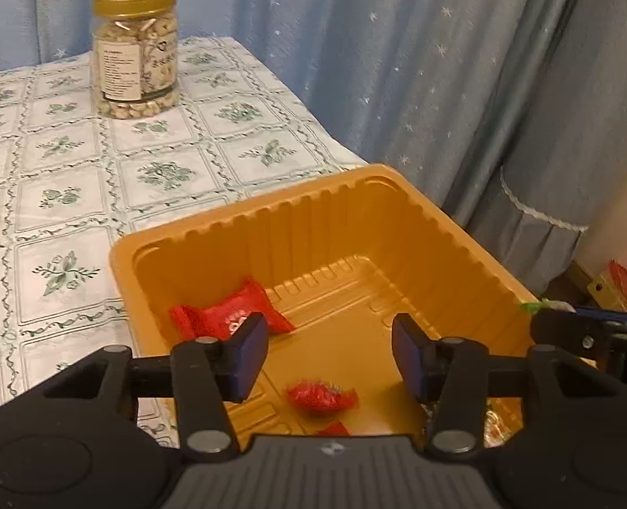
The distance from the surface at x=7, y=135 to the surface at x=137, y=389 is forty-four centimetres.
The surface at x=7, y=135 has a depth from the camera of thirty-six centimetres.
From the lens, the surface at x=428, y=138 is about one hundred twenty centimetres away.
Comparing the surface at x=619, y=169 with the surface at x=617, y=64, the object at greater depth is the surface at x=619, y=169.
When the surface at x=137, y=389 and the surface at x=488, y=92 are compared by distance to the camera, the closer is the surface at x=137, y=389.
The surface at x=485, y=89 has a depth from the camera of one hundred five centimetres.
